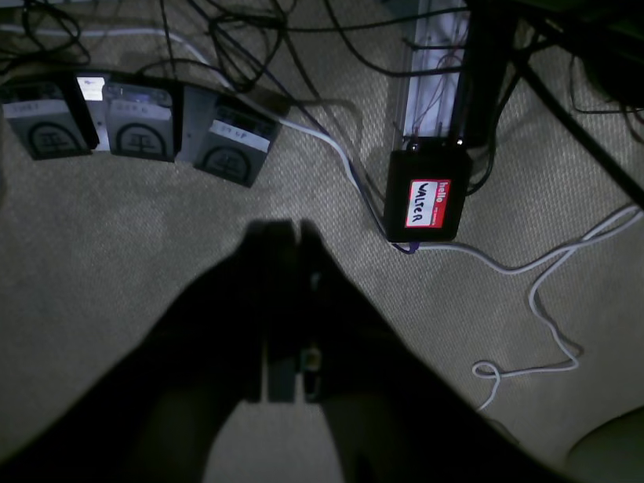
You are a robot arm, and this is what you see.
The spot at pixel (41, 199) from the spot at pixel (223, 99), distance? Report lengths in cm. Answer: 33.2
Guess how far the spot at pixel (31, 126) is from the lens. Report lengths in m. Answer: 0.523
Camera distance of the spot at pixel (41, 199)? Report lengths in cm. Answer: 61.6
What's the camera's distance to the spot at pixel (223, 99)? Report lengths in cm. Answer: 55.7
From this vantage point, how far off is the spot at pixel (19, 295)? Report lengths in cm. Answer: 70.6
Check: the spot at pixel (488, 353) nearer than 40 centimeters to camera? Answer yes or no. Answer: no
